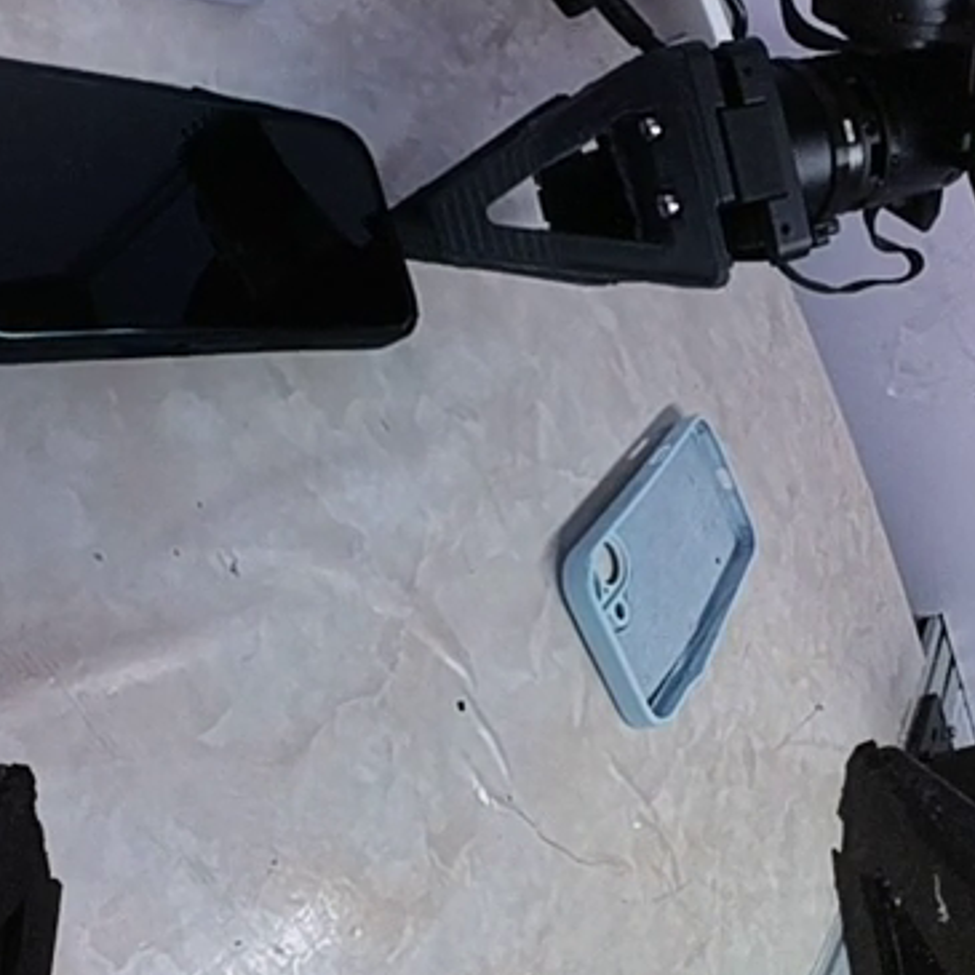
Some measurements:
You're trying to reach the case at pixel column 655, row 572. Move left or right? Right, as far as I can tell.
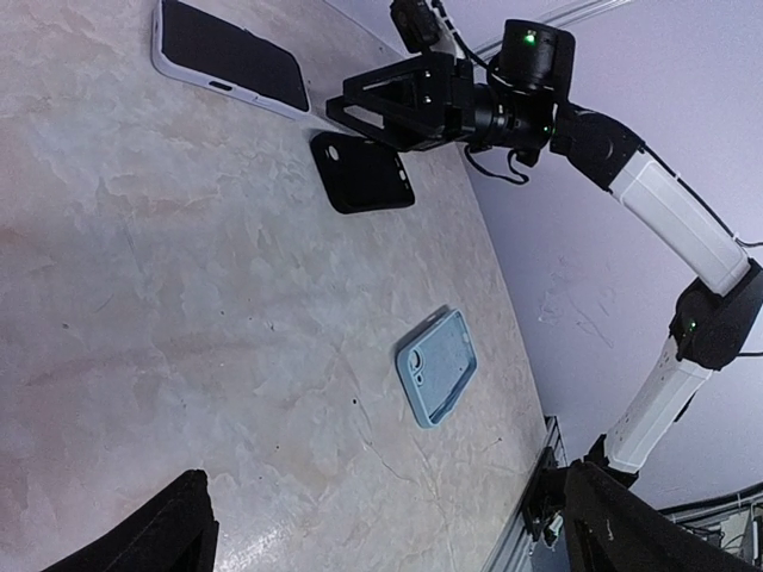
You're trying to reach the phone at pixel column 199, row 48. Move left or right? Left, as far as I can tell.
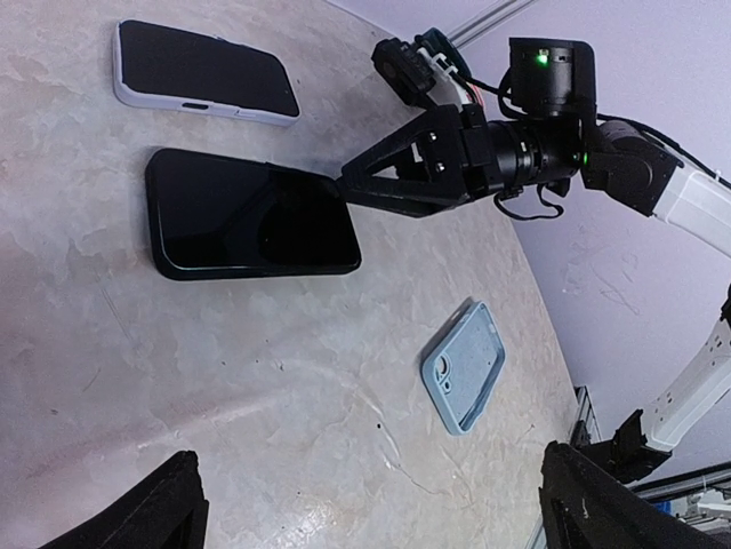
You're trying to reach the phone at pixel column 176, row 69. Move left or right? Left, as far as I can tell.
